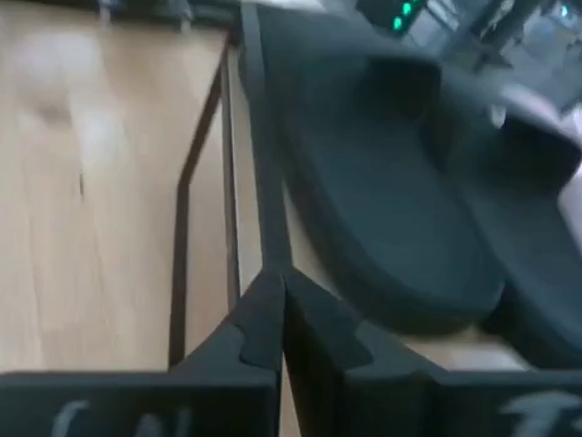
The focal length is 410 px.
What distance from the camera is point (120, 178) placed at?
35.8 cm

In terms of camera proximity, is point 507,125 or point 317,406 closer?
point 317,406

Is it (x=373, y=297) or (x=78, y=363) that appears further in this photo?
(x=78, y=363)

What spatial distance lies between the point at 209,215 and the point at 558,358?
274 millimetres

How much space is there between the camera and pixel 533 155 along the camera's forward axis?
0.26 meters

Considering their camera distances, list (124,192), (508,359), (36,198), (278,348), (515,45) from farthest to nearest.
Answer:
1. (515,45)
2. (124,192)
3. (36,198)
4. (508,359)
5. (278,348)

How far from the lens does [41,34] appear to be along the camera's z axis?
0.43m

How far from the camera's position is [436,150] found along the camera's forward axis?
23.9 cm

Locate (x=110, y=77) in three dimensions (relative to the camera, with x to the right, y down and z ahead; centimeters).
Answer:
(-20.2, -15.9, 43.9)

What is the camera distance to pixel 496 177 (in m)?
0.25

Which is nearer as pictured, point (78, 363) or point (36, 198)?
point (78, 363)

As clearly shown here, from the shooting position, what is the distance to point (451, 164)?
0.24 metres

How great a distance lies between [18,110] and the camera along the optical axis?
0.35m

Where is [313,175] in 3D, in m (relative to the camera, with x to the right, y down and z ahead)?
(0.010, -0.019, 0.189)

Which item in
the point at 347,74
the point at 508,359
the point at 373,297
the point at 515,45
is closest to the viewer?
the point at 373,297

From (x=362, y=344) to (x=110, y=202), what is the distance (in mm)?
320

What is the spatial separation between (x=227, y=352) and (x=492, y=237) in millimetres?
188

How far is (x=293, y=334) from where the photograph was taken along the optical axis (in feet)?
0.28

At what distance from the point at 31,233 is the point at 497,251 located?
306 millimetres

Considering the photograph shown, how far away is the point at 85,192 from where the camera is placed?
33.3 cm

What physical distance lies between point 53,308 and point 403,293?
0.23 metres

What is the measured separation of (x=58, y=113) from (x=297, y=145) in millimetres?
298

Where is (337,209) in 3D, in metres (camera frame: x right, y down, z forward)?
(0.019, -0.004, 0.180)
